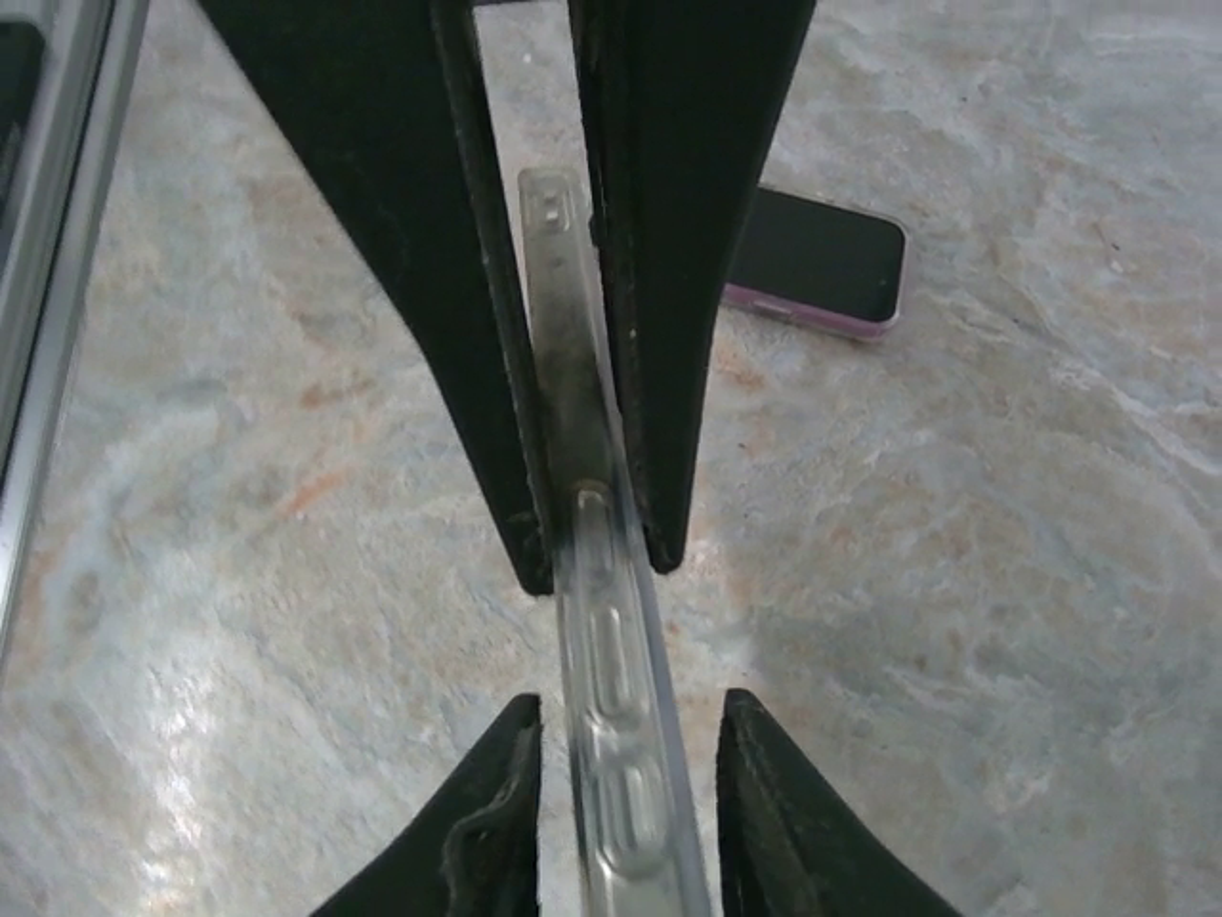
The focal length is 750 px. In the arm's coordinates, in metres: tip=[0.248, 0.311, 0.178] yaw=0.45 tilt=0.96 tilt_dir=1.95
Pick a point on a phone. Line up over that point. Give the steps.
Phone: pixel (821, 266)
Going straight down, the gripper lands at: (634, 732)
Offset right in the image ≈ 0.104 m
Offset up in the image ≈ 0.229 m
Image right, in the arm's axes = (cos(yaw), sin(yaw)) = (cos(0.45), sin(0.45)) = (0.900, 0.435)
Image up, in the arm's axes = (-sin(yaw), cos(yaw)) = (-0.435, 0.900)
Move = offset right × image right + offset up × image up = 0.104 × (0.900, 0.435) + 0.229 × (-0.435, 0.900) = (-0.006, 0.251) m
Goal = tip + move = (0.248, 0.311) + (-0.006, 0.251) = (0.242, 0.562) m
Distance to move = √((-0.006)² + 0.251²) = 0.251 m
Lined up before moving (within 0.02 m)? 0.251 ≥ 0.02, so no
